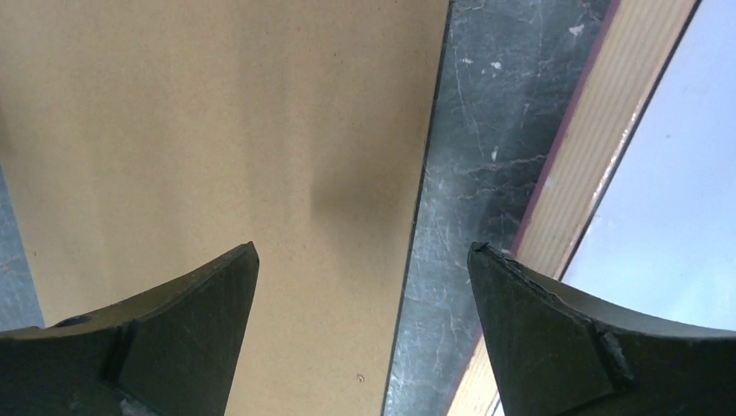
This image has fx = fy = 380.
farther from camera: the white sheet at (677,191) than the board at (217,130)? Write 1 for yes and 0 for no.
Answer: 0
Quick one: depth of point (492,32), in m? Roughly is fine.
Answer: approx. 0.13 metres
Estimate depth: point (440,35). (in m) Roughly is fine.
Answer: approx. 0.14 metres
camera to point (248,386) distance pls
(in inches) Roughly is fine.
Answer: approx. 10 inches
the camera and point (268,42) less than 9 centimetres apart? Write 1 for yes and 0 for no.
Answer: 0
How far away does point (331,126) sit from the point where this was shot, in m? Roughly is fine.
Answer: approx. 0.17 metres
